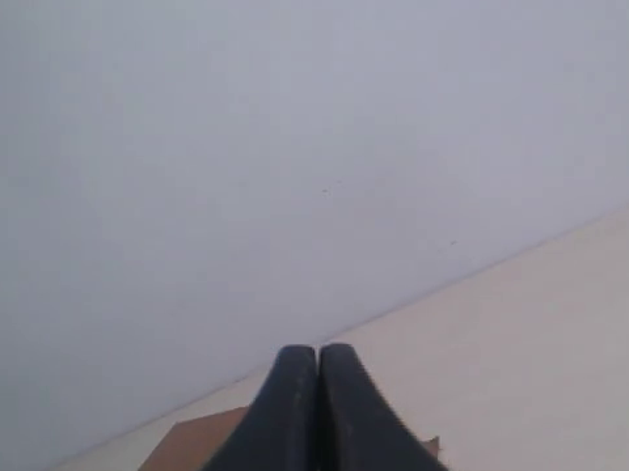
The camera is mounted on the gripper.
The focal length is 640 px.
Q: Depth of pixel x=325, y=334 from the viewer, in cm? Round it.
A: About 75 cm.
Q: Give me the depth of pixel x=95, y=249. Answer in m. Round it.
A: Somewhere near 0.72 m.
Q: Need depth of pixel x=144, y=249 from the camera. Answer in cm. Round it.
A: It's about 72 cm away.
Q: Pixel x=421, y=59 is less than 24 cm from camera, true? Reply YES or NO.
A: NO
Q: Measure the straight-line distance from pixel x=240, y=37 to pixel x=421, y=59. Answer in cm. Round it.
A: Approximately 17 cm.
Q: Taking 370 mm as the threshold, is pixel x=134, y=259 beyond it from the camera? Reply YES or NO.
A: YES
